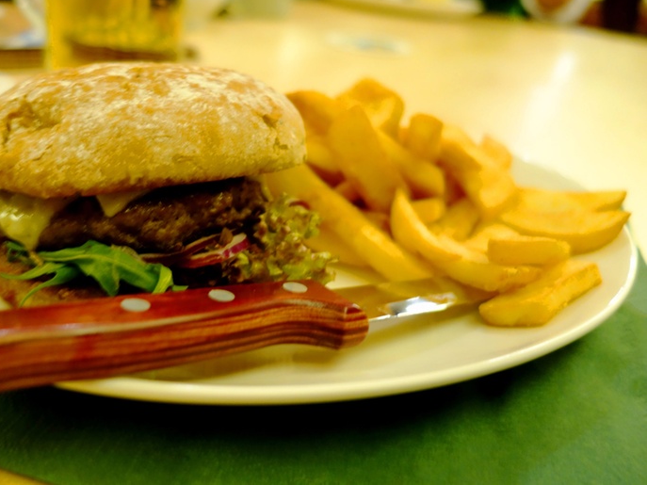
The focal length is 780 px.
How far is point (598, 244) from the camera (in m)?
0.31
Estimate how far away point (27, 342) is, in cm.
19.3
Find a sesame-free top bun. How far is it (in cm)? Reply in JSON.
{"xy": [130, 130], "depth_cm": 26.0}
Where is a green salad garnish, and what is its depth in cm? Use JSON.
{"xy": [92, 268], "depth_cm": 26.2}
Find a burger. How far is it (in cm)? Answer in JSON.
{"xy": [136, 184], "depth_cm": 26.3}
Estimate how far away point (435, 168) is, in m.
0.34
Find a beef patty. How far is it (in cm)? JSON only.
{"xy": [159, 218], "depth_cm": 27.7}
